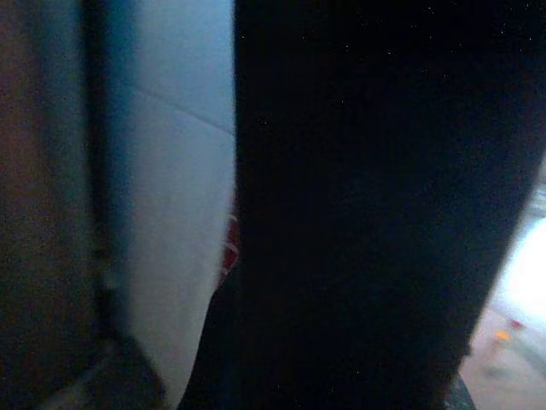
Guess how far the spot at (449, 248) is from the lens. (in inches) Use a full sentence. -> Relative to the camera, the spot at (449, 248) sits at a depth of 2.3 inches.
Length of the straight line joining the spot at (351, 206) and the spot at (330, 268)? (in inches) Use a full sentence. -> The real-world distance between the spot at (351, 206) and the spot at (330, 268) is approximately 0.5 inches.
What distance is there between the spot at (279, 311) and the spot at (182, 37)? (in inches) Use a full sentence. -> From the spot at (279, 311) to the spot at (182, 37) it is 18.7 inches.
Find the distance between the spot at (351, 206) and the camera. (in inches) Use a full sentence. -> The distance between the camera and the spot at (351, 206) comes out to 2.7 inches.
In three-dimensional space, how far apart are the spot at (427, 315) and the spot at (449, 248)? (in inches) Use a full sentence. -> Measured in 3D, the distance from the spot at (427, 315) to the spot at (449, 248) is 1.0 inches.
